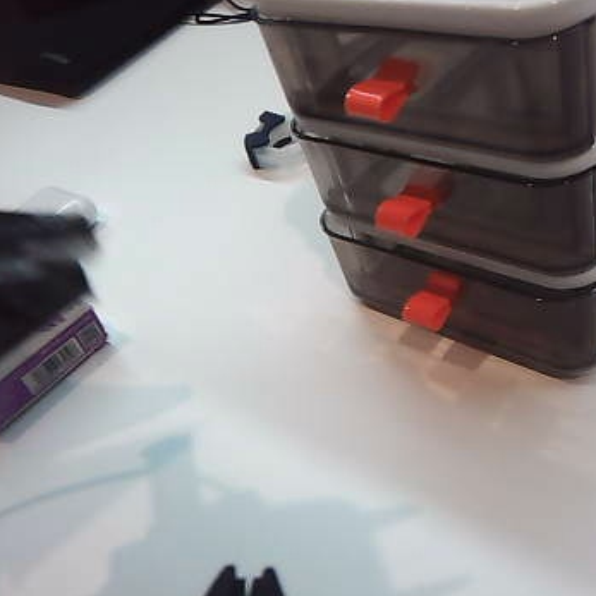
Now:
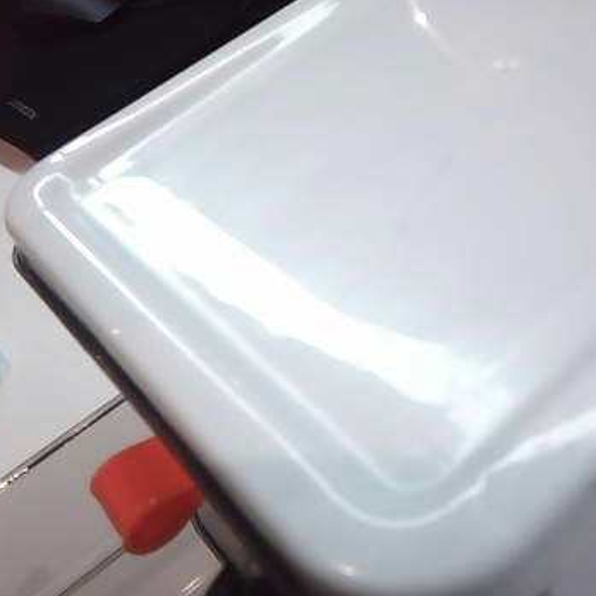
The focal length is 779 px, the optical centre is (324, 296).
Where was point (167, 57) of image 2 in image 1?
[167, 10]
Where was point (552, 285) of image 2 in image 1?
out of view
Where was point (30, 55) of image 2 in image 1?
[40, 24]
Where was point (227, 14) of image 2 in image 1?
out of view
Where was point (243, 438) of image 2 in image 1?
out of view
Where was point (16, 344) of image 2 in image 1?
[107, 204]
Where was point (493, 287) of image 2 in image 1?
out of view
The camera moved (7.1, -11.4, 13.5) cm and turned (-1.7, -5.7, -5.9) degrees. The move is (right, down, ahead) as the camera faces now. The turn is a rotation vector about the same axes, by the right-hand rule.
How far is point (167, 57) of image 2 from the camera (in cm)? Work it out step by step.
In image 1: (167, 10)
Lens distortion: small
Corrected for the turn = (167, 10) rotated by (1.7, 5.7, 5.9) degrees = (276, -23)
Shift in x = 276 − 167 = 109 px
Pixels from centre = 276 − 324 = -48 px
Depth = (focal length × move right − pixels from centre × move ahead) ÷ shift = (779 × 7.1 − (-48) × 13.5) ÷ 109 = (5530.9 − (-648)) ÷ 109 = 6178.9 ÷ 109 = 56.7 cm
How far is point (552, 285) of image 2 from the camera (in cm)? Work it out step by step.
In image 1: out of view, so can't triangulate
Depth ≈ 10.3 cm
